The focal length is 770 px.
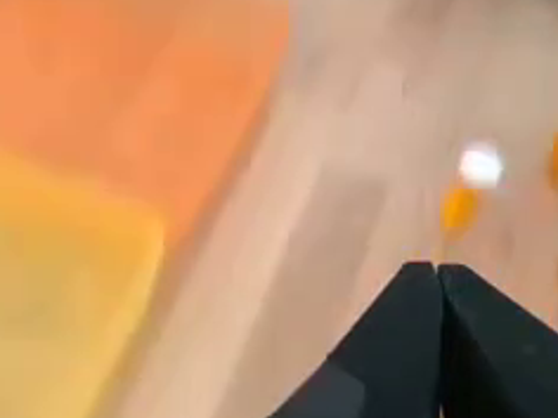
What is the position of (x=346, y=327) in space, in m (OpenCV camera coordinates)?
(0.042, 0.071, 0.463)

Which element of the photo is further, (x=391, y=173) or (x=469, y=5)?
(x=469, y=5)

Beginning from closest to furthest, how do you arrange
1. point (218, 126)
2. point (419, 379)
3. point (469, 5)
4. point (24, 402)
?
point (419, 379), point (24, 402), point (218, 126), point (469, 5)

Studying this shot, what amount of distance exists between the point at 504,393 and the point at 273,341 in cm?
39.1

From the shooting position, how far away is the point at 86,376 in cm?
43.4

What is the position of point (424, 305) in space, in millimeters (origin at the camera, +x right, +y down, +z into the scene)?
(17, 11, 89)

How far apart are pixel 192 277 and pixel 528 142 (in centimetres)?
26.6

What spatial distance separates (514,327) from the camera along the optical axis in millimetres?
81

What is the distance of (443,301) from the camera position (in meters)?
0.091

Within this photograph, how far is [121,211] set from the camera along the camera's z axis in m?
0.417

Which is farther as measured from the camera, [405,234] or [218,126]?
[218,126]

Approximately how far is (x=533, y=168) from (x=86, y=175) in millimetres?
308

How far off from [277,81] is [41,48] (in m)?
0.167

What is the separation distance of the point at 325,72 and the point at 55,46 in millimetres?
192

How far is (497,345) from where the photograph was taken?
0.077 metres

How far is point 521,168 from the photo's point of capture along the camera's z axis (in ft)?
1.768

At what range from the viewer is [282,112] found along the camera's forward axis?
0.546m

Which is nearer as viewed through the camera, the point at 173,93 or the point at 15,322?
the point at 15,322

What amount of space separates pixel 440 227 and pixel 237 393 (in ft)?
0.568

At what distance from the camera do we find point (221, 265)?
1.566 ft

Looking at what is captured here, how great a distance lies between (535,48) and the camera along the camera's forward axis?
607mm

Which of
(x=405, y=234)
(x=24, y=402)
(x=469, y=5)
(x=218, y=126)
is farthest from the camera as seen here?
(x=469, y=5)

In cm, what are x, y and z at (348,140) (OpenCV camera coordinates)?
(5.0, -4.9, 53.7)
